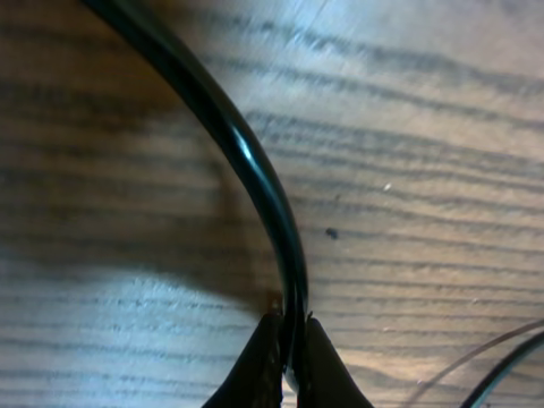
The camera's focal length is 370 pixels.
What depth does the camera see the spot at pixel <487, 44> at?
A. 7.8 cm B. 3.8 cm
Answer: A. 7.8 cm
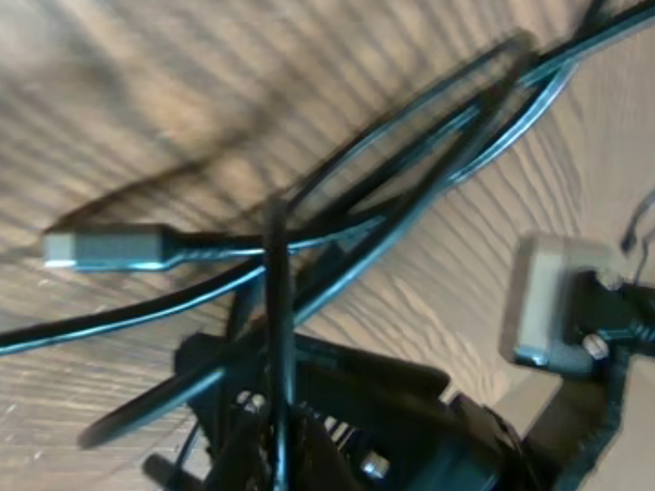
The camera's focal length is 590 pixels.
What depth does the camera see the spot at pixel <123, 61> at?
A. 11.6 cm B. 21.3 cm
Answer: A. 11.6 cm
